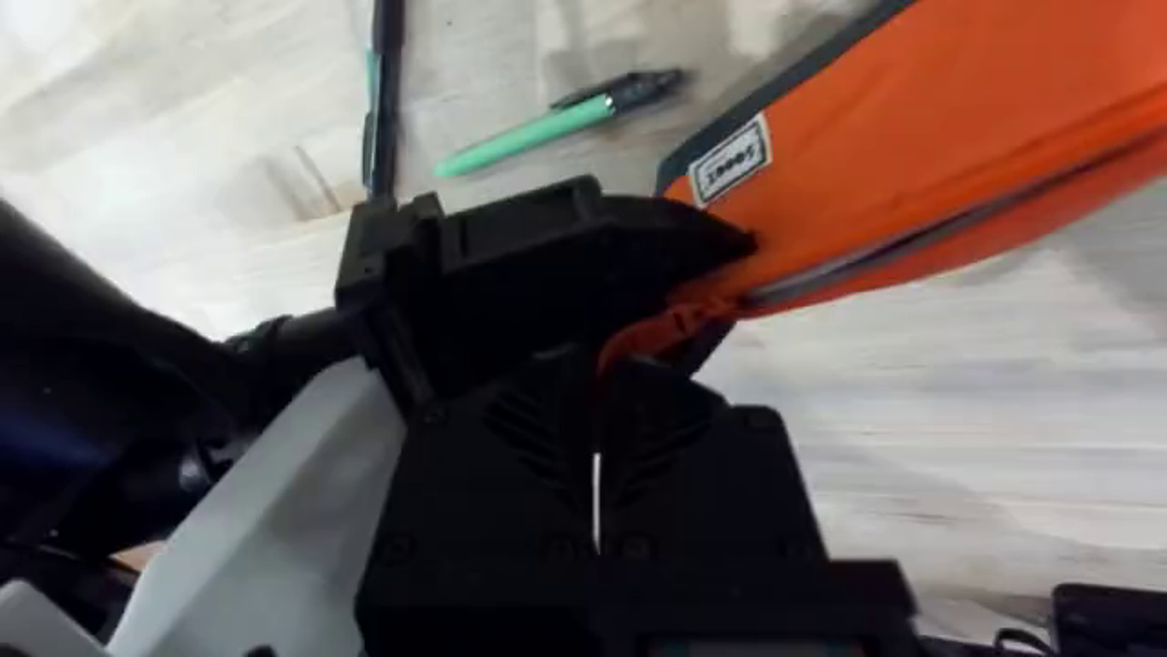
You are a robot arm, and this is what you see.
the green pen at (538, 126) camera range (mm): 309
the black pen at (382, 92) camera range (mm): 337
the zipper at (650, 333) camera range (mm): 206
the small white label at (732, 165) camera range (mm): 239
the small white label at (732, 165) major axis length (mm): 36
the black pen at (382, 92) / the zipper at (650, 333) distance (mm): 215
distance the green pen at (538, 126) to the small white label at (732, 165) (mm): 108
